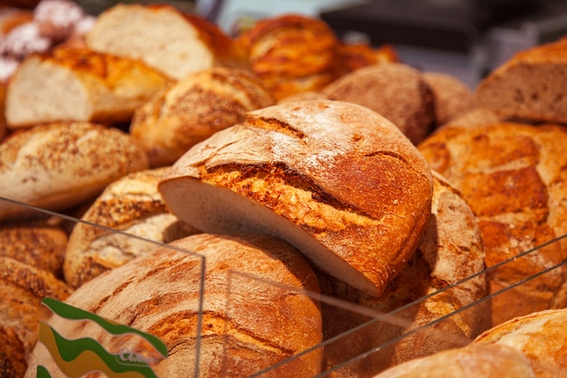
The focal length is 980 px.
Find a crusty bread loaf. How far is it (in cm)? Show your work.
Pixel: (311, 188)
Edge pixels: (175, 163), (430, 207)
Size in the image = √((430 − 175)² + (207 − 163)²) = 259 px
True size ≈ 21.0 cm
Depth = focal length × true size / size in the image = 980 × 21.0 / 259 = 79.5 cm
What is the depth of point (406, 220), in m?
0.779
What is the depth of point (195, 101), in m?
1.040
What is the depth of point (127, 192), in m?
0.985
